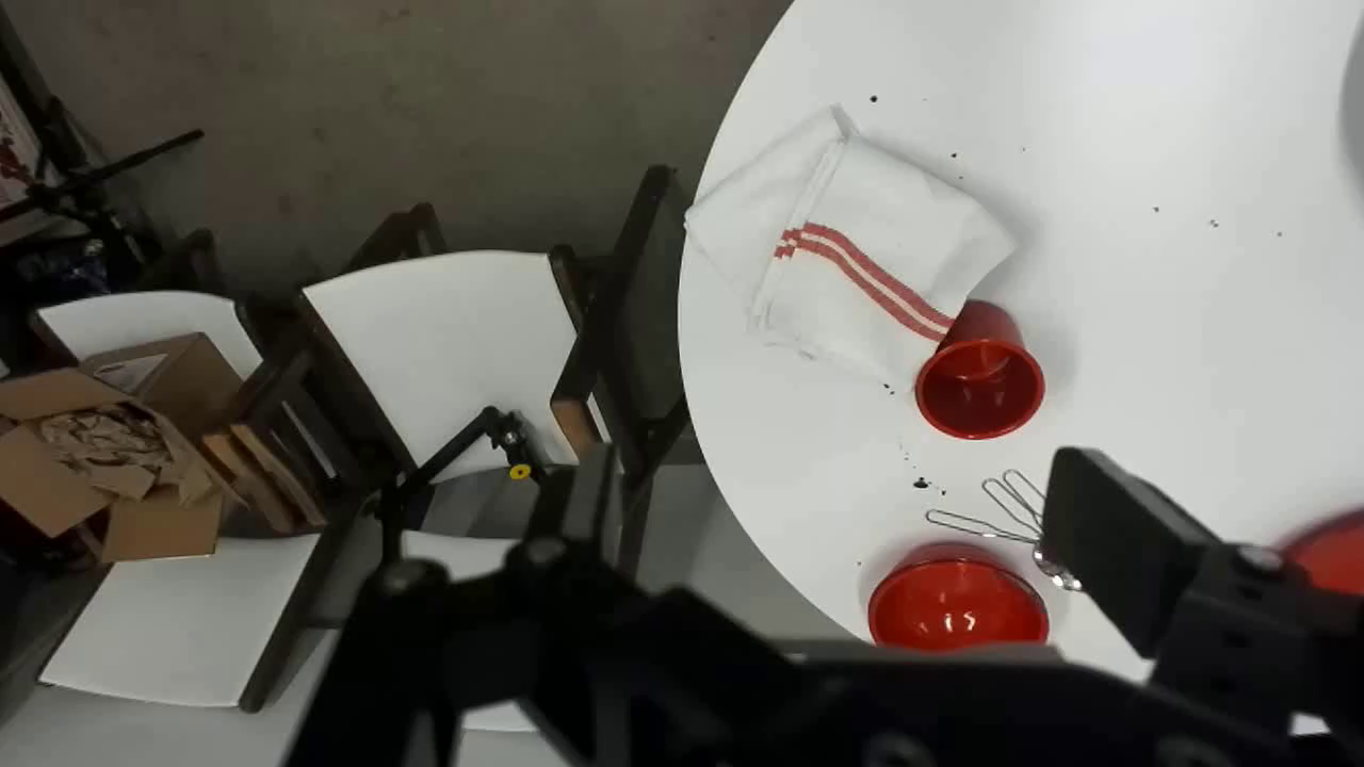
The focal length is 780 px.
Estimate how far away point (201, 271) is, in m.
1.783
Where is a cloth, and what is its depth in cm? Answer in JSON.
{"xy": [864, 244], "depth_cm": 59.6}
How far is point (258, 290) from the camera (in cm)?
184.4
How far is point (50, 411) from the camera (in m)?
1.262
